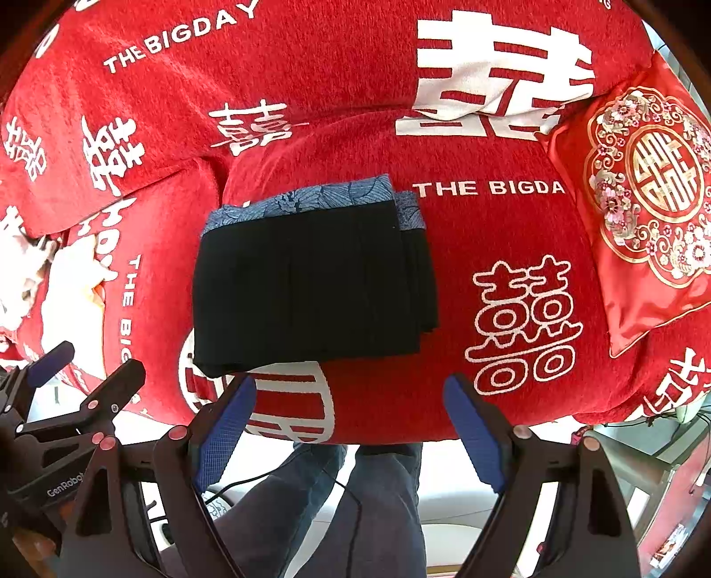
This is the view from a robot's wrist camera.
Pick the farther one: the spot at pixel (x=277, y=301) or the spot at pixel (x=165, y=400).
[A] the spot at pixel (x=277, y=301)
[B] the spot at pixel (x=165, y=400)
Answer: [B] the spot at pixel (x=165, y=400)
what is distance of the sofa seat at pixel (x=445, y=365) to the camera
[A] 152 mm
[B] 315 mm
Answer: [B] 315 mm
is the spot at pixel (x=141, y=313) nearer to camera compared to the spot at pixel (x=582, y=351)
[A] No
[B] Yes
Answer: [A] No
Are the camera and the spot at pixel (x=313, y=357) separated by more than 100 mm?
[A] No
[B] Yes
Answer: [B] Yes
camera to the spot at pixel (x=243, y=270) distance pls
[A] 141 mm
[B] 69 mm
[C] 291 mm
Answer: [C] 291 mm
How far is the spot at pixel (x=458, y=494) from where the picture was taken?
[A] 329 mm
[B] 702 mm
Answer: [B] 702 mm
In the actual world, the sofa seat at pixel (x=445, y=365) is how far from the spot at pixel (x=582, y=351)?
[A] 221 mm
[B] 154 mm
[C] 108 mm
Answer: [A] 221 mm
